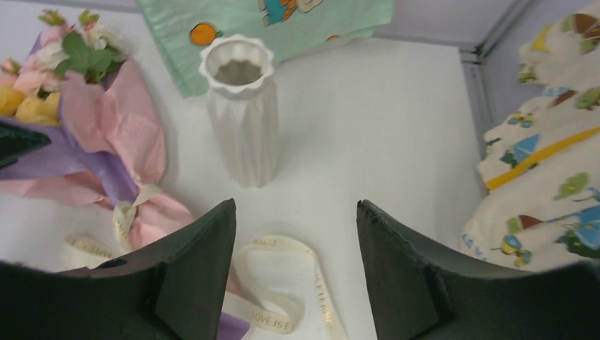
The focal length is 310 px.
I wonder if the point at <476, 200> is further away from the camera than the point at <389, 252>.
Yep
I wonder if the point at <103, 105> is further away from the camera than the point at <510, 212>.
Yep
I wonder if the point at <431, 245> is further away from the camera than the point at <470, 272>.
Yep
distance the point at <431, 245> and the point at <510, 212>
Measure in cm.
33.5 cm
How much distance lies between the point at <389, 252> and the point at <72, 224>, point to point (cm)?
50.2 cm
Depth of the point at <72, 224> from the viewer (cm)?
44.3 cm
Could you tell me how far apart the point at <476, 200> and the point at <103, 105> really are (cm)?
59.8 cm
